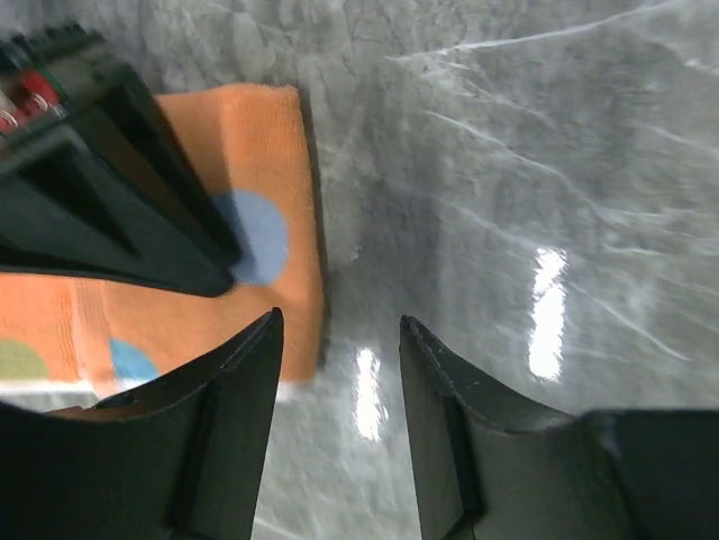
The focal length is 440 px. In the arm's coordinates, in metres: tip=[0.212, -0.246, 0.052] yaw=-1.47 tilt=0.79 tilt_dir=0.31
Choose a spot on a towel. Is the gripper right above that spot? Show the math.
Towel: pixel (75, 334)
Spot straight below the gripper: (364, 303)
Offset right in the image ≈ -0.135 m
Offset up in the image ≈ -0.020 m
Image right, in the arm's axes = (cos(yaw), sin(yaw)) = (cos(-1.47), sin(-1.47)) = (0.101, -0.995)
Image up, in the arm's axes = (-sin(yaw), cos(yaw)) = (0.995, 0.101)
Move = offset right * image right + offset up * image up = -0.135 * (0.101, -0.995) + (-0.020) * (0.995, 0.101) = (-0.034, 0.132) m
New position = tip + move = (0.212, -0.246) + (-0.034, 0.132) = (0.178, -0.114) m
Length of the move = sqrt((-0.034)^2 + 0.132^2) = 0.136 m
Lined up (within 0.02 m)? 0.136 >= 0.02, so no
